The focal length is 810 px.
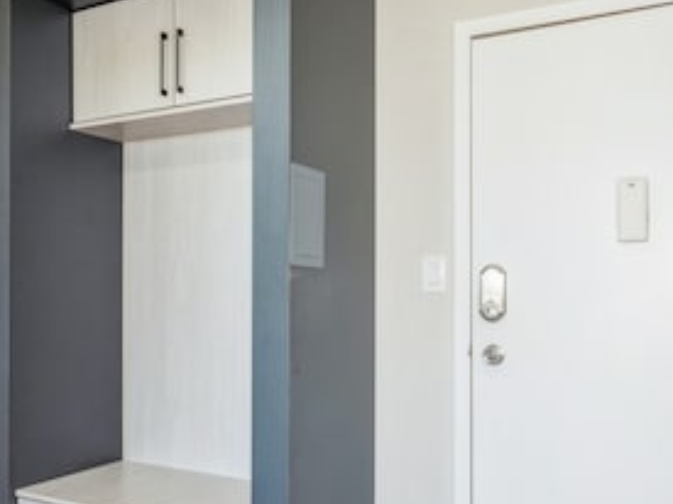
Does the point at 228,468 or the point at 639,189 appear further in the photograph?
the point at 228,468

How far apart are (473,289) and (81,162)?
1.49 meters

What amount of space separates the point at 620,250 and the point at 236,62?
125 cm

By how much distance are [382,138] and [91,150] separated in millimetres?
1103

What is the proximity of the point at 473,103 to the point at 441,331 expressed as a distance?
71 centimetres

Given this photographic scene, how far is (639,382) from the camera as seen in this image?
2.34m

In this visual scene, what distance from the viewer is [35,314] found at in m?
2.73

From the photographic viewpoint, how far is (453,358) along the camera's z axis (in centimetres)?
257

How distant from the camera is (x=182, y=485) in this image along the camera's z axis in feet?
9.11

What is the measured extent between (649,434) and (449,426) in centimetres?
56

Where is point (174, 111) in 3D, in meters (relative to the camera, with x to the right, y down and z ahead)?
(-0.53, -0.45, 2.63)

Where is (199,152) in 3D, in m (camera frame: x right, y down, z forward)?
(-0.52, -0.36, 3.00)

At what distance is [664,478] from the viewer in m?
2.29

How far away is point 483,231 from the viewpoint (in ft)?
8.40

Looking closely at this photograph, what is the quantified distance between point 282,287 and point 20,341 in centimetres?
108

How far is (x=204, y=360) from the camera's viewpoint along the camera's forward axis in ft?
9.70

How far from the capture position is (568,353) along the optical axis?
2.43m

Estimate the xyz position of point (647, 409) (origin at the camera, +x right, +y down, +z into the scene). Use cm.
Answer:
(84, 44, 232)

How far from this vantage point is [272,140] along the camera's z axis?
7.25 feet

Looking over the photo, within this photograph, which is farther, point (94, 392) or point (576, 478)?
point (94, 392)

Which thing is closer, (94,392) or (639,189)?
(639,189)
